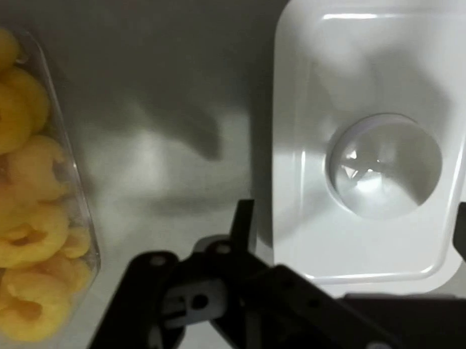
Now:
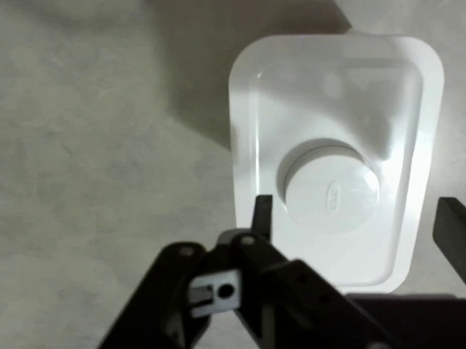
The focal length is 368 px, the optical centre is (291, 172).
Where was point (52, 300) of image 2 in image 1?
out of view
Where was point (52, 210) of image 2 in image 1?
out of view
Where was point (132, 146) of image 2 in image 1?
out of view
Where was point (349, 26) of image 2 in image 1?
out of view
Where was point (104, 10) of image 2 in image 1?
out of view
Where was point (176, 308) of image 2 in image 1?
on the gripper
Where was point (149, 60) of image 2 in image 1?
out of view
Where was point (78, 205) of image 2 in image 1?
out of view
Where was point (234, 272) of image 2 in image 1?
on the gripper
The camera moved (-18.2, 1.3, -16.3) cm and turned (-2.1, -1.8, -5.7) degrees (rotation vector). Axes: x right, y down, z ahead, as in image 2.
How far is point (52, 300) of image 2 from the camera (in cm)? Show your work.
In image 1: out of view, so can't triangulate
Estimated depth ≈ 45.7 cm
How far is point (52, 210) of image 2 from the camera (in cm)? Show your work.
In image 1: out of view, so can't triangulate
Estimated depth ≈ 40.1 cm
